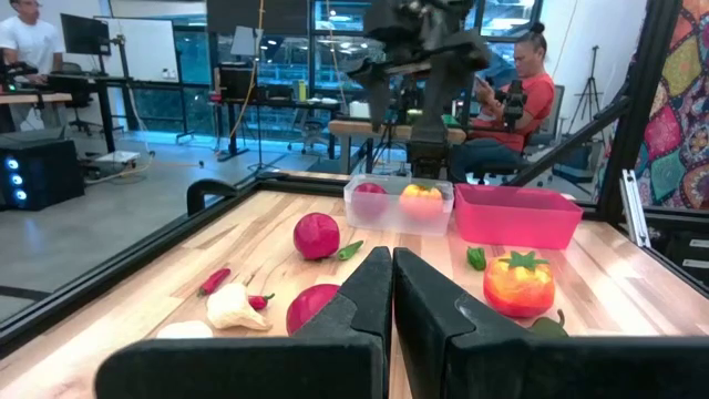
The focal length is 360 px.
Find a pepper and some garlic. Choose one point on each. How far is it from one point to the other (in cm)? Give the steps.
Pepper: pixel (219, 276), depth: about 44.2 cm
Garlic: pixel (229, 310), depth: about 35.1 cm
Difference in the image plane: about 4.7 cm
Depth difference = 44.2 - 35.1 = 9.1 cm
Total distance = sqrt(difference in the image plane^2 + depth difference^2) = sqrt(4.7^2 + 9.1^2) = 10.2 cm
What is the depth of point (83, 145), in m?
3.969
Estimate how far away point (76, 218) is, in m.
2.692
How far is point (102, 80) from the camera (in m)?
3.445
